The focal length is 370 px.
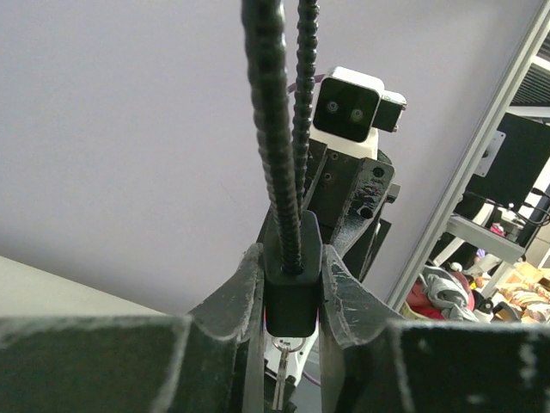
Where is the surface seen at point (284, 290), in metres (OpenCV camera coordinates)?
(0.003, 0.025, 0.109)

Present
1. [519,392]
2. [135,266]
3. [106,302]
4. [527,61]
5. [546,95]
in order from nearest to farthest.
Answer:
[519,392] → [527,61] → [106,302] → [135,266] → [546,95]

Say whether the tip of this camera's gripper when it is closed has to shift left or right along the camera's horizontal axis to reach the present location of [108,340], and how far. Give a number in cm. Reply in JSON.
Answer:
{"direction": "left", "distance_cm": 2.4}

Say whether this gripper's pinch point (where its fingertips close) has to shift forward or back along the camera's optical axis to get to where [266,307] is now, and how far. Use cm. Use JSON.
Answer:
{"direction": "back", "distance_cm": 6.3}

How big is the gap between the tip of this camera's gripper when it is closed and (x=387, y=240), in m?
0.703

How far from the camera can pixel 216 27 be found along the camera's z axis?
713 mm

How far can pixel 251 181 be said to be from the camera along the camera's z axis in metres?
0.795

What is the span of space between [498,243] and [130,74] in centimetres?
98.6

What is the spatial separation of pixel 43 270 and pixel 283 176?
967 millimetres

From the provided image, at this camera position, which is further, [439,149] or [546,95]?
[546,95]

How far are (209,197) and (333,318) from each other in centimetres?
75.0

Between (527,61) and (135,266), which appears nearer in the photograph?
(527,61)

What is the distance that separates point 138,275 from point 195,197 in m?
0.234

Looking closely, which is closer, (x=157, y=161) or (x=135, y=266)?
(x=157, y=161)

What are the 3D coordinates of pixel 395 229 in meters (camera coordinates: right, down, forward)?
(0.267, 0.050, 0.799)

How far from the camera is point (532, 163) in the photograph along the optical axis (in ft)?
2.617

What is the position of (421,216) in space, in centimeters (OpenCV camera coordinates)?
(32.2, 2.2, 78.8)

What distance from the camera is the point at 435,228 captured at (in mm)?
768

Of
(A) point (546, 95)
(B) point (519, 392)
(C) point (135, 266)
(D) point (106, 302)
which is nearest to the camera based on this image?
(B) point (519, 392)

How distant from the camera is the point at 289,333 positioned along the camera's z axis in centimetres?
12.0

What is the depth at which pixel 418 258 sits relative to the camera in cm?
79.0

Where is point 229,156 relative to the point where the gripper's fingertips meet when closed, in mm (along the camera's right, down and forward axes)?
(-103, -123, 634)

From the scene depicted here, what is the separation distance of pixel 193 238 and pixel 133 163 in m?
0.203

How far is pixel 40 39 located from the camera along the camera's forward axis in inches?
29.17

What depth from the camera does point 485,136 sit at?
0.703m

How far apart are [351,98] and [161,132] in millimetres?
615

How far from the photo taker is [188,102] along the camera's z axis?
75.7 cm
